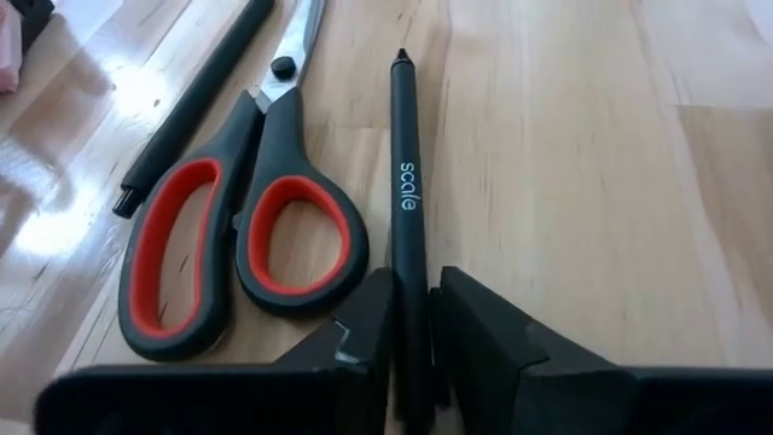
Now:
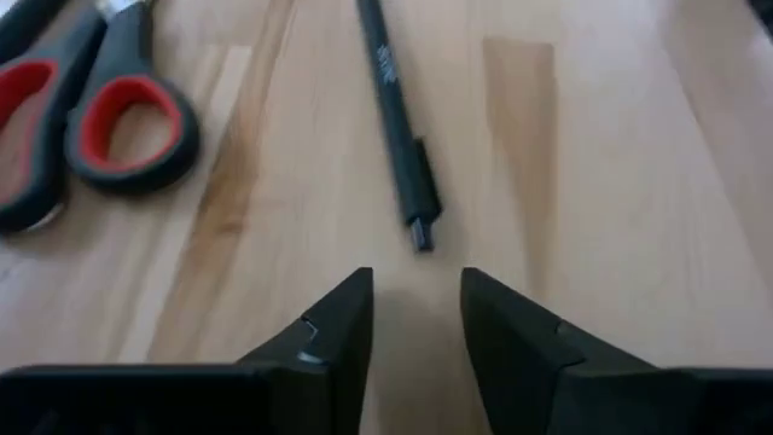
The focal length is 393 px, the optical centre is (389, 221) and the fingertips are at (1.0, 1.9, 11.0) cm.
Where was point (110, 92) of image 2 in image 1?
[272, 195]
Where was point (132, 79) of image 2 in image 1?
[293, 179]
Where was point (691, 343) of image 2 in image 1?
out of view
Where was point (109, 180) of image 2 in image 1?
[279, 304]
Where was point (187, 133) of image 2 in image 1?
[359, 248]
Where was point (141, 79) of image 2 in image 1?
[302, 179]
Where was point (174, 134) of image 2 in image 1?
[344, 249]
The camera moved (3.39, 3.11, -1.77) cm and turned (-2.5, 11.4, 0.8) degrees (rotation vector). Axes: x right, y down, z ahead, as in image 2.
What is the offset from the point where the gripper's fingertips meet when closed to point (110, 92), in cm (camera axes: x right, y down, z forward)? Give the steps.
Match in image 1: (272, 195)
Lens distortion: small
With the camera's turn undone = (272, 195) rotated by (2.5, -11.4, -0.8) degrees = (179, 177)
Disparity in y = 177 - 92 = 85 px
Pixels from centre = 177 - 221 = -44 px
Depth = (focal length × move down - pixels from centre × move ahead) / disparity = (393 × 3.11 - (-44) × (-1.77)) / 85 = (1222.23 - 77.88) / 85 = 1144.35 / 85 = 13.5 cm
Right of the camera = (x - centre x) × depth / focal length = (110 - 389) × 13.5 / 393 = -9.6 cm
Down from the camera = (y - centre y) × depth / focal length = (92 - 221) × 13.5 / 393 = -4.4 cm
Offset = (right, down, depth) - fingertips = (-9.6, -4.4, 13.5) - (1.0, 1.9, 11.0) = (-10.6, -6.3, 2.5) cm
If I closed now, would that point be between the fingertips? no
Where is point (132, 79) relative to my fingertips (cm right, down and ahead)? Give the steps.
Match in image 1: (293, 179)
Lens distortion: small
With the camera's turn undone = (293, 179) rotated by (2.5, -11.4, -0.8) degrees = (203, 160)
Disparity in y = 160 - 79 = 81 px
Pixels from centre = 160 - 221 = -61 px
Depth = (focal length × move down - pixels from centre × move ahead) / disparity = (393 × 3.11 - (-61) × (-1.77)) / 81 = (1222.23 - 107.97) / 81 = 1114.26 / 81 = 13.8 cm
Right of the camera ≈ -9.2 cm
Down from the camera ≈ -5.0 cm
Offset = (right, down, depth) - fingertips = (-9.2, -5.0, 13.8) - (1.0, 1.9, 11.0) = (-10.2, -6.9, 2.8) cm
If I closed now, would that point be between the fingertips? no
